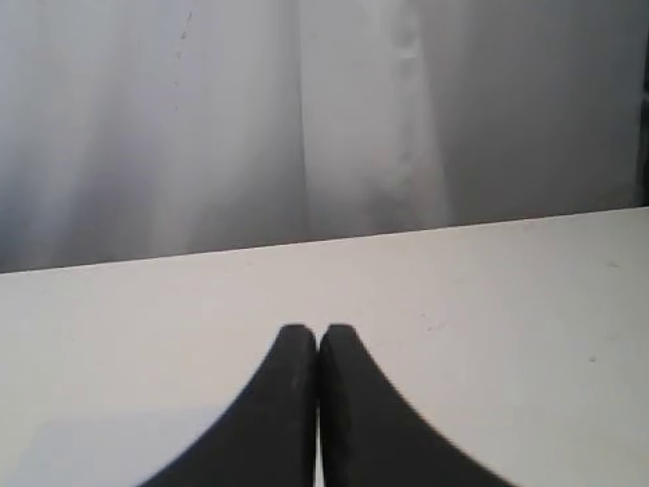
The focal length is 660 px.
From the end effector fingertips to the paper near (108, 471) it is 0.395 metres.
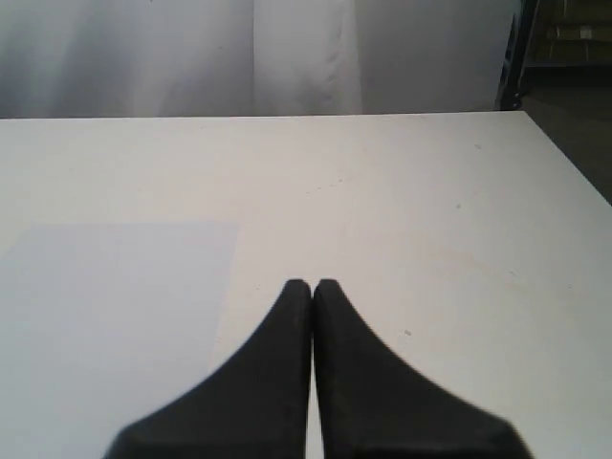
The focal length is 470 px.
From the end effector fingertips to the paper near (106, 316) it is 0.290 metres.
